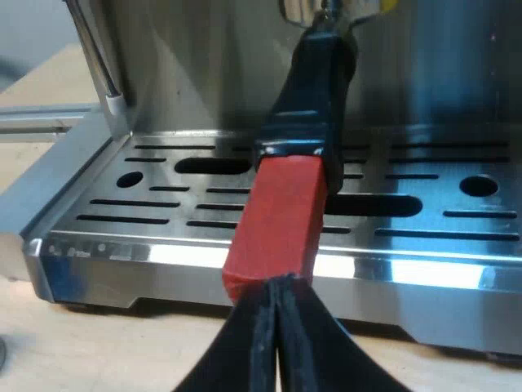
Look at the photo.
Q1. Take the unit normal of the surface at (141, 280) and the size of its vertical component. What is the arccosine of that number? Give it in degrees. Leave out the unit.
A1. 80

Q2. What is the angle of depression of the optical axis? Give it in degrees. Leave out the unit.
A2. 37

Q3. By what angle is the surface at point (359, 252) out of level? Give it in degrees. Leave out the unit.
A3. 13

